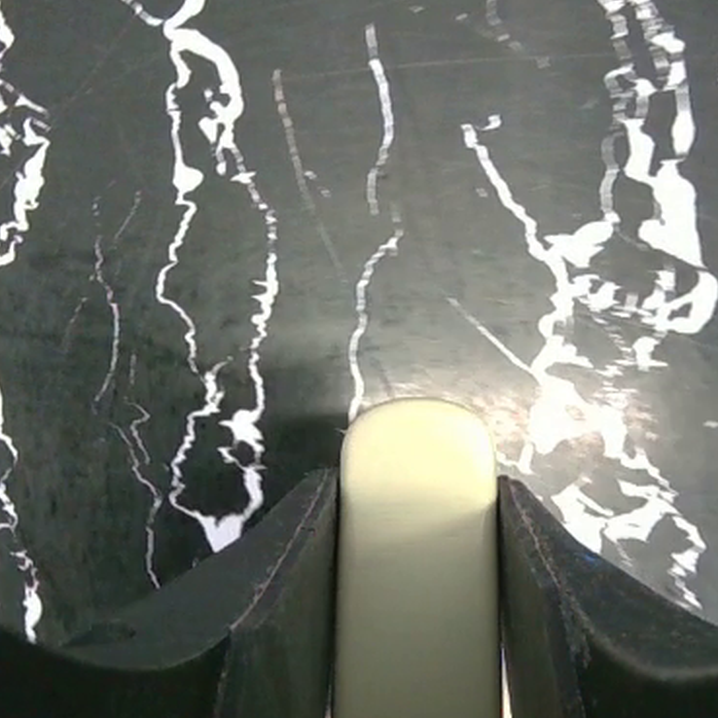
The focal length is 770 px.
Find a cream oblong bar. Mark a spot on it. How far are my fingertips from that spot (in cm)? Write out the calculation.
Where the fingertips would meet: pixel (417, 496), depth ≈ 14.9 cm
Cream oblong bar: pixel (417, 683), depth ≈ 12.2 cm
Ahead = object depth − fingertip depth = 12.2 − 14.9 = -2.7 cm
Right of the fingertips ≈ 0.0 cm
Down from the fingertips ≈ 2.7 cm
Total distance = √(ahead² + right² + down²) = √((-2.7)² + 0.0² + 2.7²) = 3.8 cm
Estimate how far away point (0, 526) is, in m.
0.20
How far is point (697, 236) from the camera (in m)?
0.23
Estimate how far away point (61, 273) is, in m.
0.20
